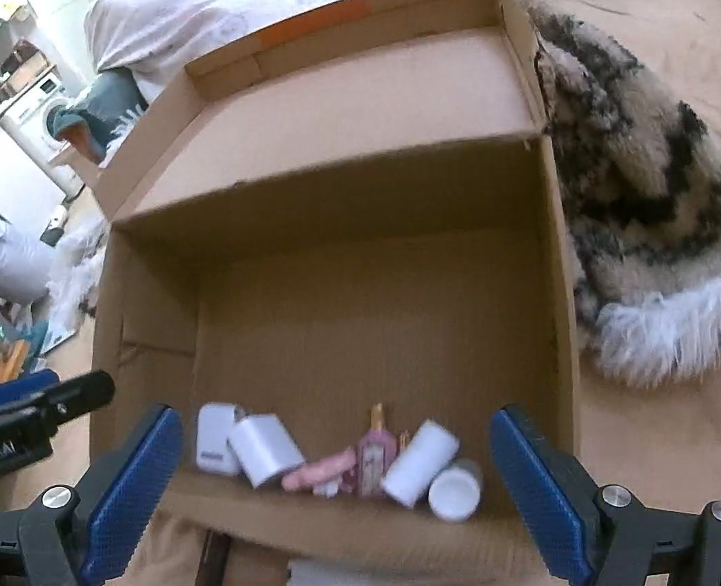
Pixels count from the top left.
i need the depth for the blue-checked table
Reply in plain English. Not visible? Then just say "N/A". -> N/A
Point to the dark brown stick, then give the depth in inches. Not visible? Then just say "N/A". -> (210, 571), 9.2 in
How far away from the viewer does the furry patterned blanket sit? Reply in plain English. Not visible? Then just say "N/A". -> I'd say 9.3 in.
Find the pink perfume bottle. Give the pixel, then the depth in inches. Not visible? Then just say "N/A". -> (377, 455), 9.7 in
